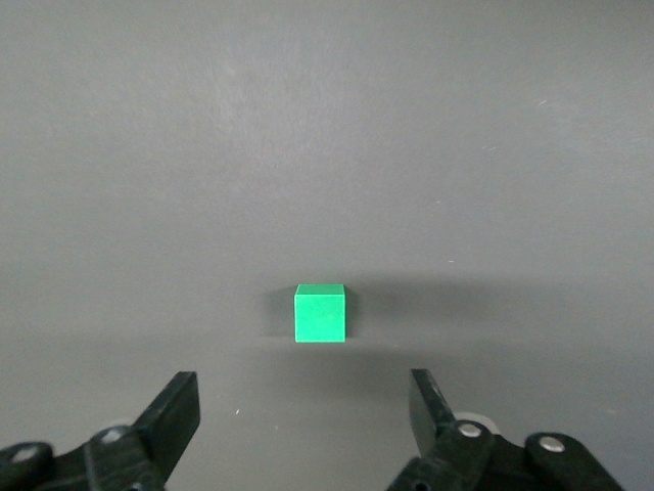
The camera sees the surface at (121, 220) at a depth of 0.30 m.
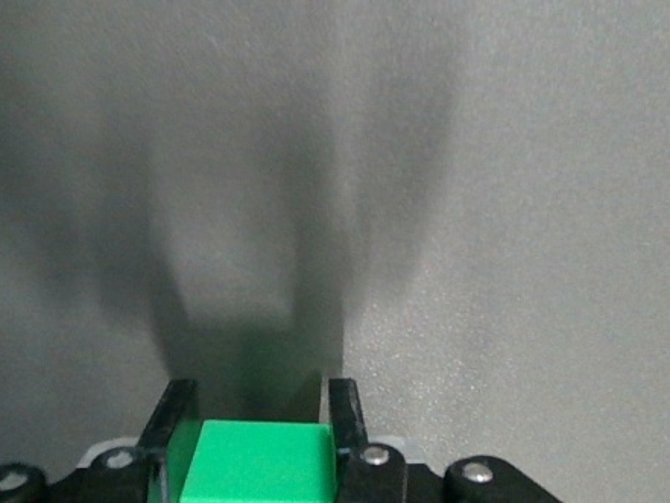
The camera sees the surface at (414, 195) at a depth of 0.15 m.
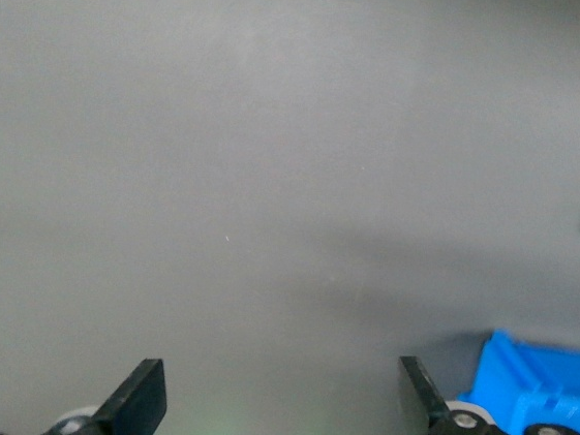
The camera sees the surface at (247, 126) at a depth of 0.53 m.
